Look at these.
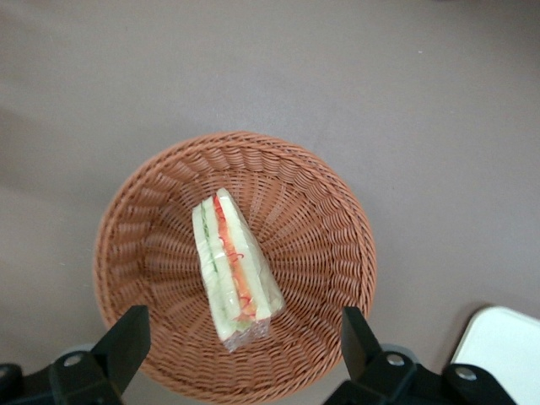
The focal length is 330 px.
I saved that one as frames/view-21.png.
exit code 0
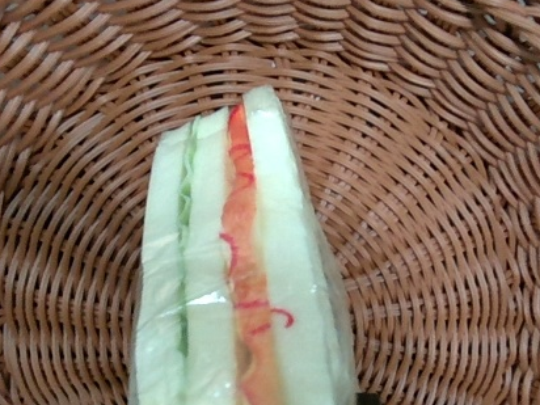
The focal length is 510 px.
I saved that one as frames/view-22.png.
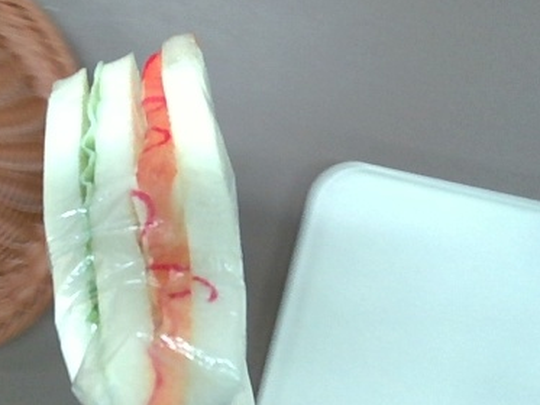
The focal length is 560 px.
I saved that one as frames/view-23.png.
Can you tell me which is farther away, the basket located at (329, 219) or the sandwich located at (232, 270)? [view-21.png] basket
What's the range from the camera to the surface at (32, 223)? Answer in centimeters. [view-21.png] 37.7
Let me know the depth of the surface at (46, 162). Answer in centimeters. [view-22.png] 20.5
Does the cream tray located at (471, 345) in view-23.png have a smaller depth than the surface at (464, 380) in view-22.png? No.
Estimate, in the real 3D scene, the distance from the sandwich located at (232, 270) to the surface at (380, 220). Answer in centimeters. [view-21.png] 19.9
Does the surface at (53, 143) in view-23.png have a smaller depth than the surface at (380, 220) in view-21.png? Yes.
